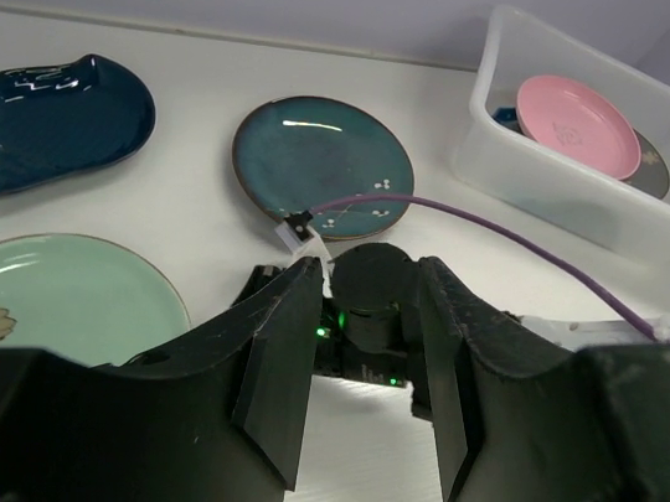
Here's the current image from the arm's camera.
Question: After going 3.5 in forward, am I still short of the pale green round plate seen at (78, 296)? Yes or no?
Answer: yes

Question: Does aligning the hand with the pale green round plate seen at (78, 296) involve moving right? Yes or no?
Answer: no

